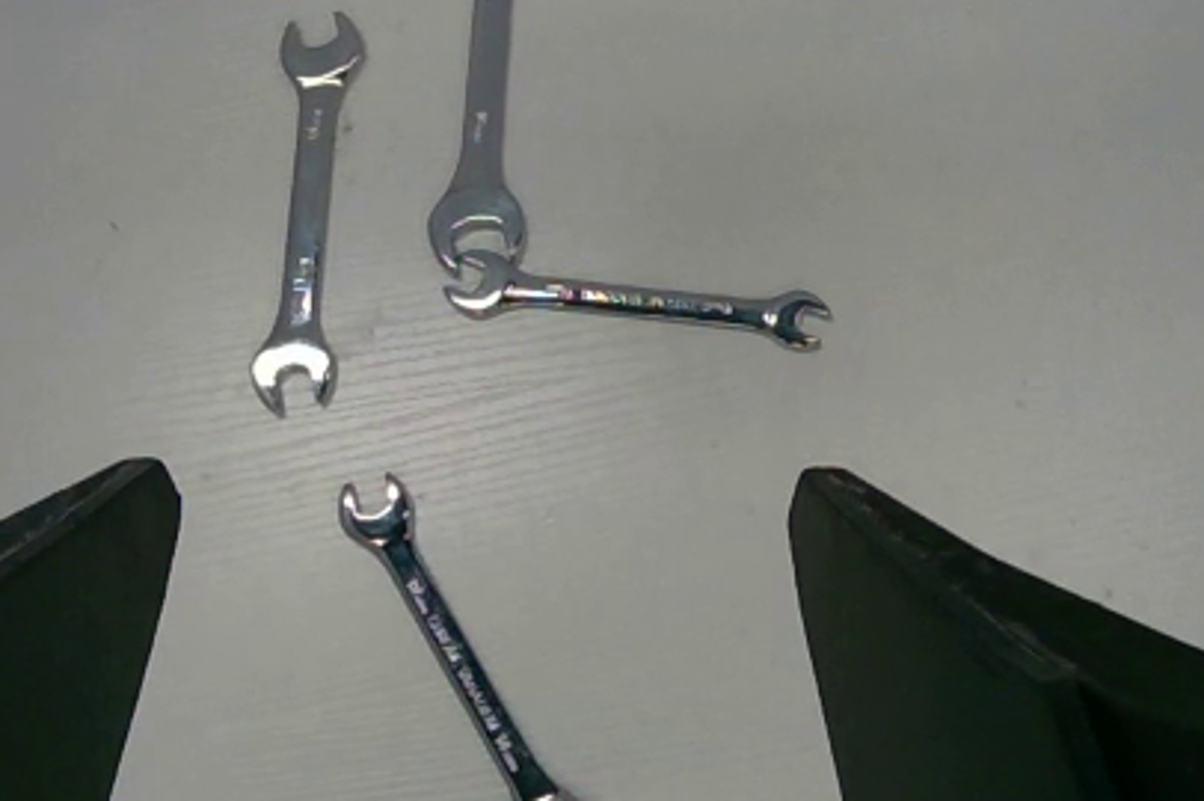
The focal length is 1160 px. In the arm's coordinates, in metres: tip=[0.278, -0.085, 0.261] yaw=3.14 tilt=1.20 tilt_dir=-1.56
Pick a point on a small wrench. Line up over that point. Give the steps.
Small wrench: at (478, 203)
Spot straight below the gripper: (545, 639)
Gap right in the image ≈ -0.023 m
Gap up in the image ≈ 0.156 m
Image right, in the arm's axes = (cos(yaw), sin(yaw)) = (cos(3.14), sin(3.14)) = (-1.000, 0.002)
Image up, in the arm's axes = (-sin(yaw), cos(yaw)) = (-0.002, -1.000)
Move = gap right · image right + gap up · image up = -0.023 · (-1.000, 0.002) + 0.156 · (-0.002, -1.000) = (0.023, -0.156) m
Target = tip + move = (0.278, -0.085) + (0.023, -0.156) = (0.301, -0.241) m
Distance to move = √(0.023² + (-0.156)²) = 0.158 m
Lined up before the move (within 0.02 m)? 0.158 ≥ 0.02, so no
